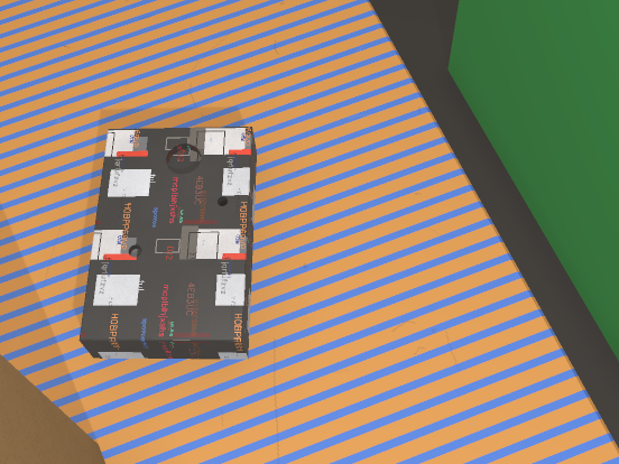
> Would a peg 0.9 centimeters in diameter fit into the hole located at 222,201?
no
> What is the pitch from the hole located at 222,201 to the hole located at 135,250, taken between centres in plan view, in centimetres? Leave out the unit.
5.1
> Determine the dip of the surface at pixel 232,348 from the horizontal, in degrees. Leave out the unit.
90
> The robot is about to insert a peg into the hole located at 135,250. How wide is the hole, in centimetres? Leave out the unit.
0.7
